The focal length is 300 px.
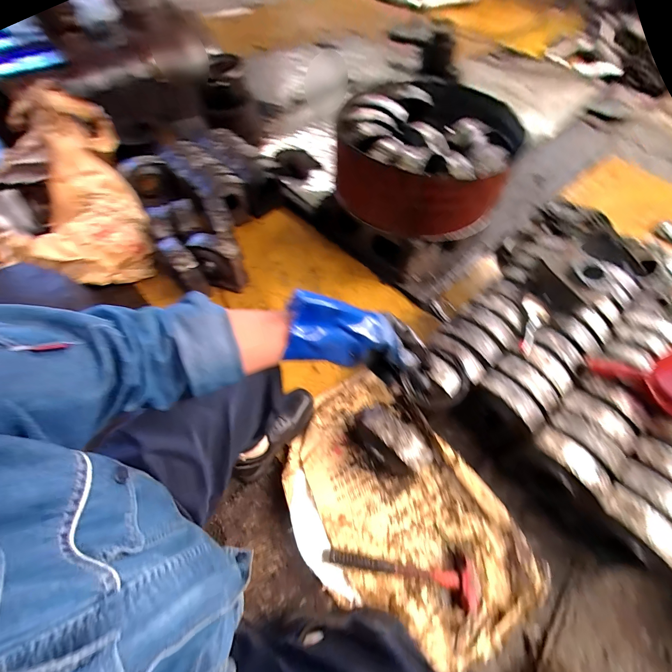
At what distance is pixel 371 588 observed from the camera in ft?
2.111

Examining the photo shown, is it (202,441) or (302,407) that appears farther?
(302,407)

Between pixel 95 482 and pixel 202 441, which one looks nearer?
pixel 95 482

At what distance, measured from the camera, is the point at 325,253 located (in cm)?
125.0

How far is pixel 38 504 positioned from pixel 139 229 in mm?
1184

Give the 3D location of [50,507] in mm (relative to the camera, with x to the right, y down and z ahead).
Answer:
(-193, 116, 202)

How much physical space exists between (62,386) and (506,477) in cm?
89.9

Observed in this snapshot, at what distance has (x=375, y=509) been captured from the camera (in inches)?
28.53

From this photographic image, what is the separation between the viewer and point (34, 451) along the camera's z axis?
200 mm

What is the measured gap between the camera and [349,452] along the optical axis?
0.791m

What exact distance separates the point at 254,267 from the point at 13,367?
105.9 cm

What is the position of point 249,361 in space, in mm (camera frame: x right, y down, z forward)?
(-110, 32, 380)

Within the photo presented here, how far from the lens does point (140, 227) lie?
1124 mm

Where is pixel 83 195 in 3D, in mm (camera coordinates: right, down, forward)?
(-905, -503, 1071)

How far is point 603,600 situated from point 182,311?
1.022m

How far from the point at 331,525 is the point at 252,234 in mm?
1194

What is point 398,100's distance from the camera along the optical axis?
3.109 ft

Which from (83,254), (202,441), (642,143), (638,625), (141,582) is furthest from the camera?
(642,143)

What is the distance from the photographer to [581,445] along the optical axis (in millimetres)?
663

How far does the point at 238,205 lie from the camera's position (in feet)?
4.533

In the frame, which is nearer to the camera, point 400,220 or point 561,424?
point 561,424

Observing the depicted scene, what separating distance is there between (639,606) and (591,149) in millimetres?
1702

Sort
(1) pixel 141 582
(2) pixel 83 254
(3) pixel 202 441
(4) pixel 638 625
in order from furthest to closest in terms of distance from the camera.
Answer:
(2) pixel 83 254
(4) pixel 638 625
(3) pixel 202 441
(1) pixel 141 582
